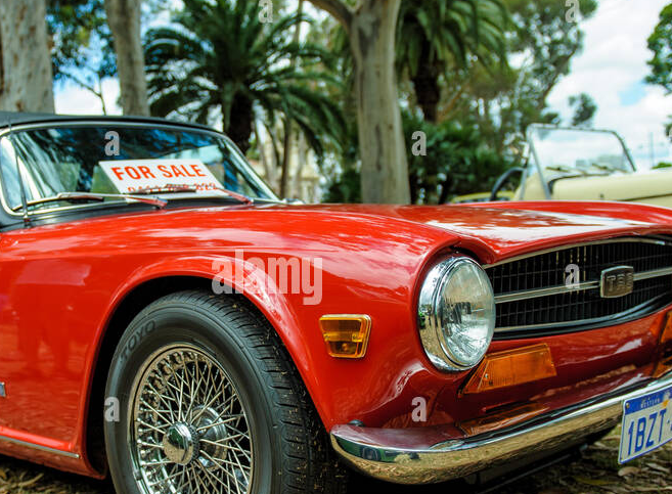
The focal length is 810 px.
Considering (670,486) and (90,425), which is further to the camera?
(670,486)

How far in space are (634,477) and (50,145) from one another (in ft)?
8.83

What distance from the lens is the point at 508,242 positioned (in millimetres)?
2224

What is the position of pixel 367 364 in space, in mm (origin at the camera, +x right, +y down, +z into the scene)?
(76, 291, 1997)

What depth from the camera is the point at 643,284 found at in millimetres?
2857

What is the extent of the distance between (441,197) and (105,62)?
291 inches

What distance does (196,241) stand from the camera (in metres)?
2.32

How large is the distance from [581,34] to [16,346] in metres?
30.0

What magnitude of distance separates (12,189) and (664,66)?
84.7 ft

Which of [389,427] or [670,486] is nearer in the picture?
[389,427]

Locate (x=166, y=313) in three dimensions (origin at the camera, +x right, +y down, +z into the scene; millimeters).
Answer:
(-490, 192, 2303)

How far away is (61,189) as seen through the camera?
3.09 metres

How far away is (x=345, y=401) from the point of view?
2.00 meters

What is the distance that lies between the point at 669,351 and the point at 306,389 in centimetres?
150

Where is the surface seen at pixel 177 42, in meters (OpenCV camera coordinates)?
(-3.10, -3.94, 16.05)

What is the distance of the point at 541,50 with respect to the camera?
30.5 metres

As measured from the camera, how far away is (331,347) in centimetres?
202

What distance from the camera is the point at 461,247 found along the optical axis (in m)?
2.15

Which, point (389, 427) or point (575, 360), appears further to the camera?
point (575, 360)

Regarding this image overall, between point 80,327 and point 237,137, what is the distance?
46.6ft

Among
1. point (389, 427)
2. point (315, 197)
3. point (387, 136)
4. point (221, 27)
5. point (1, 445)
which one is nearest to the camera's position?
point (389, 427)

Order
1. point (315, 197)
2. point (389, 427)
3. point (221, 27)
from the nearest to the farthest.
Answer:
point (389, 427), point (221, 27), point (315, 197)

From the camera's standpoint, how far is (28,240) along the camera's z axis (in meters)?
2.80
